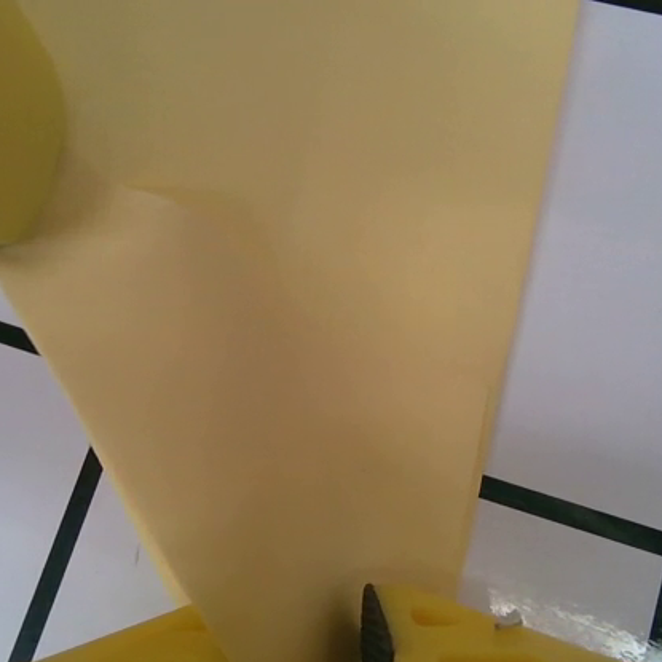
> Which direction and how far sideways to align the fingertips with the pale yellow paper at (265, 286)? In cm, please. Positive means right.
-1
> How much further along its pointing direction must the tool tip go to reach the level of the pale yellow paper at (265, 286)? In cm, please.
4
